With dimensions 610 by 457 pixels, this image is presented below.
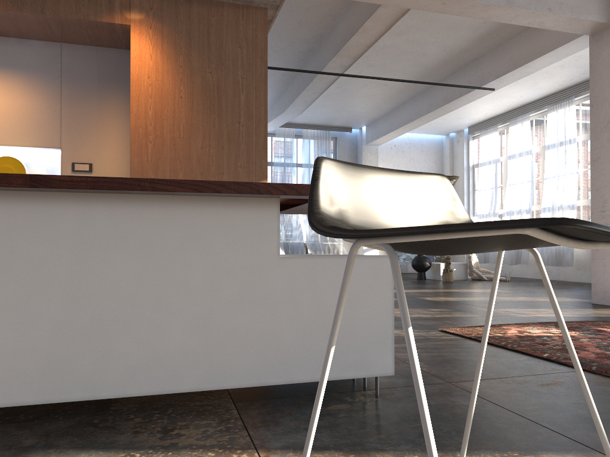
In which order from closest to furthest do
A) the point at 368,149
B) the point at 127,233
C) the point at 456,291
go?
1. the point at 127,233
2. the point at 456,291
3. the point at 368,149

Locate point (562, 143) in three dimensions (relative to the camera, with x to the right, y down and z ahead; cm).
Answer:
(491, -203, 1101)

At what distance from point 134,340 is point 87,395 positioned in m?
0.27

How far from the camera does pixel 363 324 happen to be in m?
2.39

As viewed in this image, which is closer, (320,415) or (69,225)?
(69,225)

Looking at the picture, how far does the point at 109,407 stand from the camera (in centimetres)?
231

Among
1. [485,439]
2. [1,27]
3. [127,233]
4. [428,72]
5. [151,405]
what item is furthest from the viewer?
[428,72]

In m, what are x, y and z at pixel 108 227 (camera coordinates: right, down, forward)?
(-0.86, -0.05, 2.07)

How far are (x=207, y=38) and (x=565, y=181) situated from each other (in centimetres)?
890

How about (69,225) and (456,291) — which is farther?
(456,291)

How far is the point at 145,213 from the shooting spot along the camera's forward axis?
2112mm

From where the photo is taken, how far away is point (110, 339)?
6.77 feet

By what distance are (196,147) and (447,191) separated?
3.58 metres

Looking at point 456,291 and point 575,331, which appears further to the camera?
point 456,291

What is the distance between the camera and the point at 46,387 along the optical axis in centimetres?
199

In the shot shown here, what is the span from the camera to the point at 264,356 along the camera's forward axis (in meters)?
2.25

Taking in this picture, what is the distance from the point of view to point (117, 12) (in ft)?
13.4

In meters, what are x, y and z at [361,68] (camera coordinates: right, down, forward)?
(0.62, -3.12, 9.56)

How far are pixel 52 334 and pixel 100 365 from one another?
213mm

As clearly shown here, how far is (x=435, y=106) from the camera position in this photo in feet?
34.7

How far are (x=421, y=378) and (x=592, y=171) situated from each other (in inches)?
272

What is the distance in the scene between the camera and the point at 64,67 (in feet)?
14.6

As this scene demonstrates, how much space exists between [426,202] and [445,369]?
2291mm
